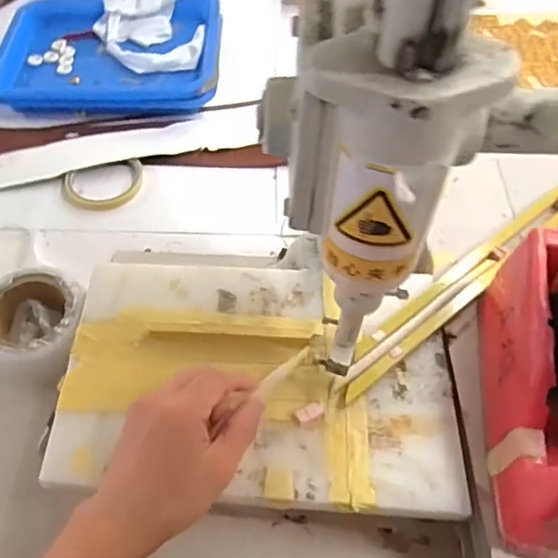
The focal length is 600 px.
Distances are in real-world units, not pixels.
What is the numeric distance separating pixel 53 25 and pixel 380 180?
2.194 ft

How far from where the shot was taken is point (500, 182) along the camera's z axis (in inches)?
23.75

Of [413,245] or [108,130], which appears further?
[108,130]

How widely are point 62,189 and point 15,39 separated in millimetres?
253

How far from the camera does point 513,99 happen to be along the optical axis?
1.075 feet

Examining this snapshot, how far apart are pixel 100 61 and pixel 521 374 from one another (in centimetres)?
61.8

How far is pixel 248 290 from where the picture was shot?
514 millimetres

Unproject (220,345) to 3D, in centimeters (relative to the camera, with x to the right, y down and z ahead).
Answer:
(-4.7, 5.2, 47.4)

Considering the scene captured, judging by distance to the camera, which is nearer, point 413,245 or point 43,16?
point 413,245

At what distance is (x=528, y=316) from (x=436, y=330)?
0.278ft

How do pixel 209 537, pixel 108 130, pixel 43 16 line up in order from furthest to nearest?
pixel 43 16, pixel 108 130, pixel 209 537

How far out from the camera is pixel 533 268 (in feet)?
1.40

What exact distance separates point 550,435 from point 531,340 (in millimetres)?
60

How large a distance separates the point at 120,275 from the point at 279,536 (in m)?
0.25

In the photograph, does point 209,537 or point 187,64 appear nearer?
point 209,537

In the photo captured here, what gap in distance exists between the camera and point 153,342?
0.47 m

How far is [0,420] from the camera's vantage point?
1.608 ft

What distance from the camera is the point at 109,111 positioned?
2.360ft

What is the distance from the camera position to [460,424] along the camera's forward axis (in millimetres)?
455

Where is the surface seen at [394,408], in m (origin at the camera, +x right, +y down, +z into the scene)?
(0.084, 0.096, 0.458)

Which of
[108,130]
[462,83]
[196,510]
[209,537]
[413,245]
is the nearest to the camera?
[462,83]

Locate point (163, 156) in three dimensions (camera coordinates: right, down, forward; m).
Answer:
(-0.134, -0.140, 0.679)

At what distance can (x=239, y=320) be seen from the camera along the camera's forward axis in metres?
0.49
